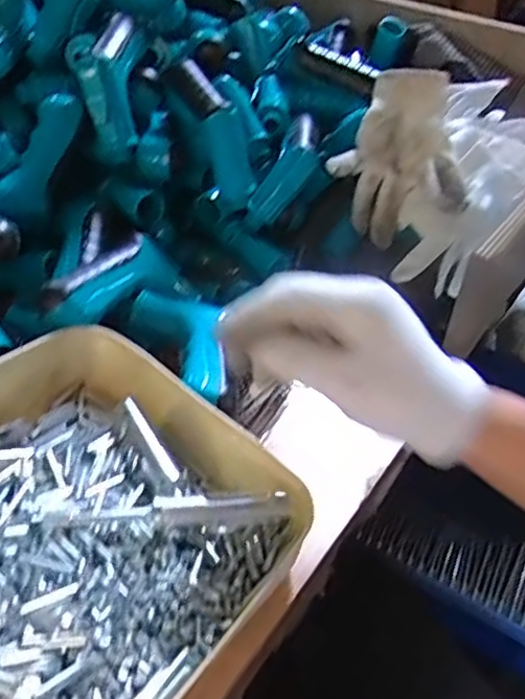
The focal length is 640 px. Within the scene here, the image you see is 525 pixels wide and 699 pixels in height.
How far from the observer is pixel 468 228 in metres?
0.568

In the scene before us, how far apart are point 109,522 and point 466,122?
527 mm

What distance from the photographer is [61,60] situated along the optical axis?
1.859 feet

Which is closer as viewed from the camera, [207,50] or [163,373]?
[163,373]

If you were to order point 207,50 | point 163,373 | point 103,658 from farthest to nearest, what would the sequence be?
1. point 207,50
2. point 163,373
3. point 103,658

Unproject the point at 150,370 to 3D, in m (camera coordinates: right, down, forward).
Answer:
(-0.074, 0.013, 0.436)

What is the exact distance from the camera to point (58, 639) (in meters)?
0.307

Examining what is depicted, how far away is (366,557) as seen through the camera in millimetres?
586

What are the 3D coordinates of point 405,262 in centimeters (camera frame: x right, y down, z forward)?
(13.6, -8.3, 60.4)

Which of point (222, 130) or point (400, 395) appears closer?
point (400, 395)

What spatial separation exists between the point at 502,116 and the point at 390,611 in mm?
491

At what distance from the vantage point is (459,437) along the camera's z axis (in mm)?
330

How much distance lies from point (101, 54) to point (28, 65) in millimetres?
93

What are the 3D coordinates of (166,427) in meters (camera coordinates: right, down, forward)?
(-0.063, 0.051, 0.439)

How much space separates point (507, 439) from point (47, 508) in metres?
0.254

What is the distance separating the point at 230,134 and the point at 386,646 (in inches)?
17.27

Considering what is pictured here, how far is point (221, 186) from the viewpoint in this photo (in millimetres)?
556

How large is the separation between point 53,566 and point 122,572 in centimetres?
3.4

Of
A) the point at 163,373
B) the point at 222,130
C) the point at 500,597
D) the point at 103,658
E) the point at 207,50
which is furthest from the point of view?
the point at 500,597

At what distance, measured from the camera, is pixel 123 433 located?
0.433m

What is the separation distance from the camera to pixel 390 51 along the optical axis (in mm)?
705

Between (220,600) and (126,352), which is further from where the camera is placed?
(126,352)

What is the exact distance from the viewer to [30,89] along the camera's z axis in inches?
22.73
